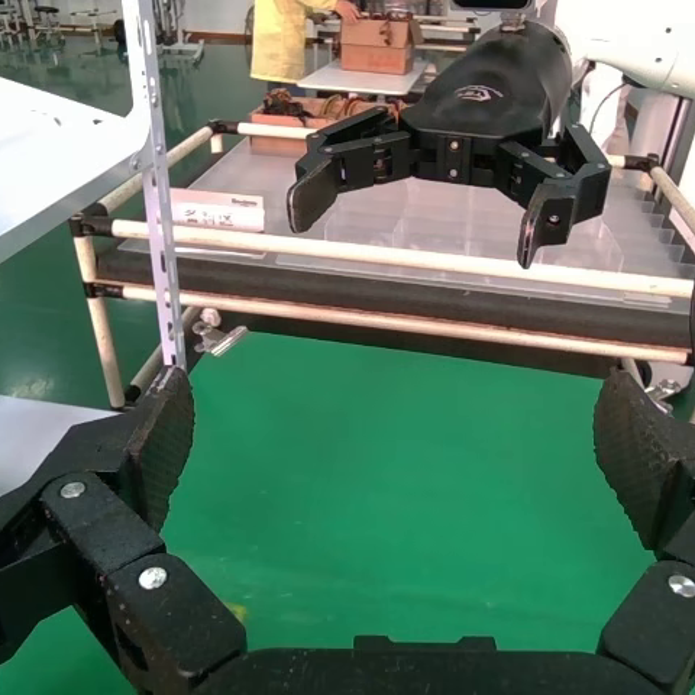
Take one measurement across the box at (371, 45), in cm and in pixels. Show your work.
True span ~ 38.3 cm
Opposite edges: (343, 43), (413, 48)
Span in pixels = sqrt((413 - 343)**2 + (48 - 43)**2) = 70 px
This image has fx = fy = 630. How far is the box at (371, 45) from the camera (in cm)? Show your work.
Depth = focal length * true span / span in pixels = 630 * 38.3 / 70 = 344.7 cm
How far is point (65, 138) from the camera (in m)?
0.610
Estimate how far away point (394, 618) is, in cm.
51.5
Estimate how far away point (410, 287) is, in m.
1.022
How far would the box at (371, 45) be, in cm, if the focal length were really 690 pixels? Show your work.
Depth = focal length * true span / span in pixels = 690 * 38.3 / 70 = 377.5 cm
